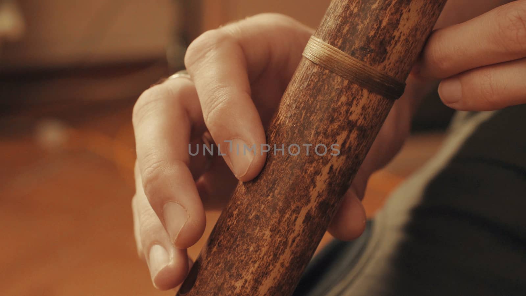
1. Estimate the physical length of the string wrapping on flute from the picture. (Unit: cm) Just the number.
4.1
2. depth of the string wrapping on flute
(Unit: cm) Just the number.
22.7
